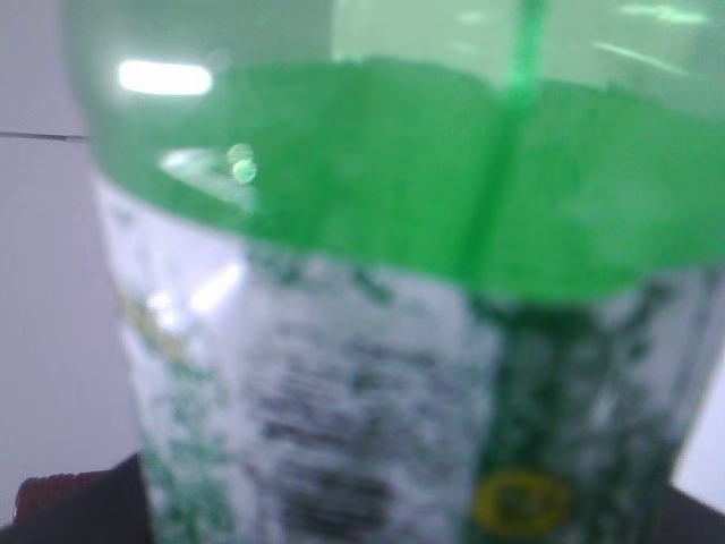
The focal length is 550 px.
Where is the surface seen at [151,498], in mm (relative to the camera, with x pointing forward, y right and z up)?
(70, -27, -30)

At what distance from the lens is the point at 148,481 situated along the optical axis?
2.92 inches

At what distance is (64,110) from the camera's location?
0.384 metres

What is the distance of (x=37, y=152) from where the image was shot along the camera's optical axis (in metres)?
0.390

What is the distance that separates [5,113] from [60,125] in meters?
0.035

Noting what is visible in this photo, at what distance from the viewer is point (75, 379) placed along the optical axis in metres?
0.449

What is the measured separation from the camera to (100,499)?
0.069m

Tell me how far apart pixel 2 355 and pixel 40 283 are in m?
0.069

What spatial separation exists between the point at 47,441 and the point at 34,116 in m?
0.264

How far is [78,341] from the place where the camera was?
43.9cm

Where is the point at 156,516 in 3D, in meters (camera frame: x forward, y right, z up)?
(0.065, -0.024, -0.030)

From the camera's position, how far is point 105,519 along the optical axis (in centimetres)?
6.4

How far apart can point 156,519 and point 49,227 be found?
405 mm

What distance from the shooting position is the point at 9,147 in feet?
1.273

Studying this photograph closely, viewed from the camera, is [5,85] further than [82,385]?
No
